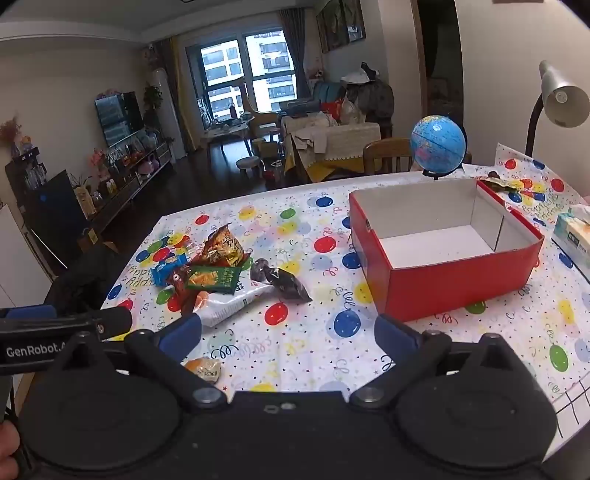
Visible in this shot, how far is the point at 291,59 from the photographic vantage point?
13.286ft

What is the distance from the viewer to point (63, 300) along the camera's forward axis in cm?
51.1

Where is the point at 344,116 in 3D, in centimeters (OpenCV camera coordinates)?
(47.0, -116.3, 214.0)

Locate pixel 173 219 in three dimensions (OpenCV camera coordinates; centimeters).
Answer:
(-34.2, -9.4, 75.3)

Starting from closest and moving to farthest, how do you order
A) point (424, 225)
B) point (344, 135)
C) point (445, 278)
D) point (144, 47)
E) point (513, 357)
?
point (513, 357) < point (445, 278) < point (424, 225) < point (344, 135) < point (144, 47)

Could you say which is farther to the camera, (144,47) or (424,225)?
(144,47)

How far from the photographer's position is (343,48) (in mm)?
2609

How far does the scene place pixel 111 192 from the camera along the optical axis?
2.640 m

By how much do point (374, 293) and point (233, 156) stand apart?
387.8cm

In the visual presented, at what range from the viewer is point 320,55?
3.855 m

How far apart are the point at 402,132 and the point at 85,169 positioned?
337.0cm

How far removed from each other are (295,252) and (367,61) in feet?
8.290

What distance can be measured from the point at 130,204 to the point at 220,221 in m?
3.077

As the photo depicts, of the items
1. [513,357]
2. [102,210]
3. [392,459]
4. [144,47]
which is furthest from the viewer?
[144,47]

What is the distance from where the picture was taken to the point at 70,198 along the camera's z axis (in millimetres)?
1830

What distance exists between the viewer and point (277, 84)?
4.366 metres

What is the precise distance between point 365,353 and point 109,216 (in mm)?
2947

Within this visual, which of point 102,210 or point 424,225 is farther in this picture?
point 102,210

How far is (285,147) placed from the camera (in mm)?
2504

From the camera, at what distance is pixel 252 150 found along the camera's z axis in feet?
12.621

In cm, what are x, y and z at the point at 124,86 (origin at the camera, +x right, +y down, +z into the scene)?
(-255.2, -254.9, 309.0)

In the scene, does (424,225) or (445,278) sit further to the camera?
(424,225)

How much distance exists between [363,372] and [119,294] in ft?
1.660
